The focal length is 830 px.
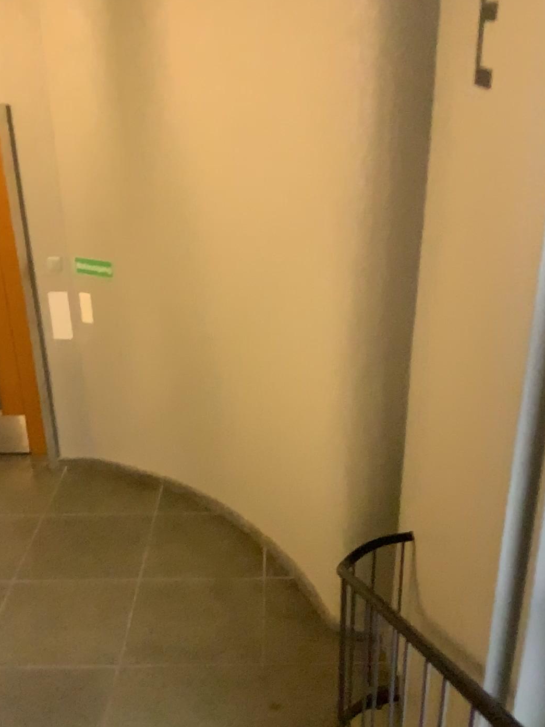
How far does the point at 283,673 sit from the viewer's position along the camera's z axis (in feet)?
13.2

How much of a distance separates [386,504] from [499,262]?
6.17ft

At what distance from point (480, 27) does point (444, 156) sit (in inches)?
20.2

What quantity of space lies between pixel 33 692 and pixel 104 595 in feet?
2.49

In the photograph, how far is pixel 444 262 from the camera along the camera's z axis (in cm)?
280

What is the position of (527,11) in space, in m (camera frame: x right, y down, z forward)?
(0.60, -0.83, 1.97)

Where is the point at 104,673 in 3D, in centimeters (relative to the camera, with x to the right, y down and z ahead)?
(-83, 153, 404)

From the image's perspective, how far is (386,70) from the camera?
3198 millimetres

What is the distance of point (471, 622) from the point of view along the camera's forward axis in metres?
2.55

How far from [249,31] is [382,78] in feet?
3.29

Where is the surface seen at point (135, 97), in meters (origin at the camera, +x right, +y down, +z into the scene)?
(-0.77, -1.49, 4.70)

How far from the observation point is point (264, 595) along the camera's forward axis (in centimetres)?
459

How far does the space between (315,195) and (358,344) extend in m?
0.71

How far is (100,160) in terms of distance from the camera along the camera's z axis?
499 centimetres

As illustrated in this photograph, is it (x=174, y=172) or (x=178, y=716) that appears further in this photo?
(x=174, y=172)

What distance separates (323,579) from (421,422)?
4.63 feet

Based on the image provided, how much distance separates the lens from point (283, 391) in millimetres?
4373

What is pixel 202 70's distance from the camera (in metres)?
4.29

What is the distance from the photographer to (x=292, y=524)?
15.2 feet
